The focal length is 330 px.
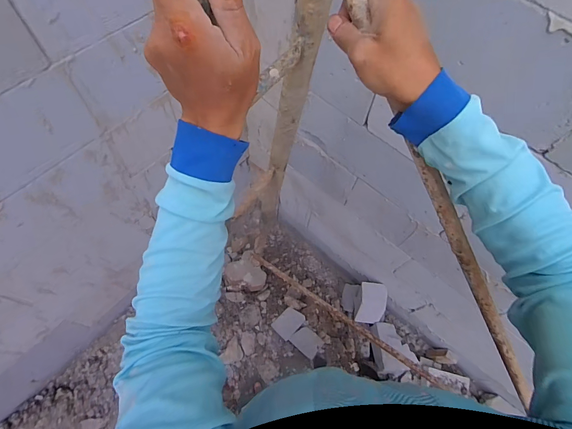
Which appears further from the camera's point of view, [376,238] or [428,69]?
[376,238]

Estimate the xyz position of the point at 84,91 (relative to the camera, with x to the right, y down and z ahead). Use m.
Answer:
(-0.432, -0.265, 0.718)

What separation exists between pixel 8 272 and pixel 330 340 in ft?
3.997

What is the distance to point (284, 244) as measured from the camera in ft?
6.013

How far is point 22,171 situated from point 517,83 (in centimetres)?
99.5

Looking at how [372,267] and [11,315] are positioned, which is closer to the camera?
[11,315]

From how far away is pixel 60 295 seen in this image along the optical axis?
111.4 cm

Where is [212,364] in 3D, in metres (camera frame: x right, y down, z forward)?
(-0.074, 0.151, 0.336)

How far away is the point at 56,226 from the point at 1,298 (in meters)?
0.256

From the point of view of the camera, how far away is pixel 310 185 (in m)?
1.340

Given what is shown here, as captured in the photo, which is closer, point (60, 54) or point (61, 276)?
point (60, 54)

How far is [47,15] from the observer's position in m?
0.583

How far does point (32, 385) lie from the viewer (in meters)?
1.332

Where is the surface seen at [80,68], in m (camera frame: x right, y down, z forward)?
(-0.417, -0.297, 0.678)

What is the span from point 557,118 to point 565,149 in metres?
0.064

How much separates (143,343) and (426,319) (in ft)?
4.633

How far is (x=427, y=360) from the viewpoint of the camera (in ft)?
5.164

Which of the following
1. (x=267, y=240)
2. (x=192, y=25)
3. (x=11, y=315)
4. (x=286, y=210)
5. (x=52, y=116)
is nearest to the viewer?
(x=192, y=25)

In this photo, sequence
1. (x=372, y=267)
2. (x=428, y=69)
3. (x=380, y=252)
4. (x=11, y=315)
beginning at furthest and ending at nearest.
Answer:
(x=372, y=267) > (x=380, y=252) > (x=11, y=315) > (x=428, y=69)

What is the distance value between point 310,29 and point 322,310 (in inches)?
52.97

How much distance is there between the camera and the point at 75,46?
0.648 metres

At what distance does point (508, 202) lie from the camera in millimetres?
309

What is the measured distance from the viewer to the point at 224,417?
29.7 cm
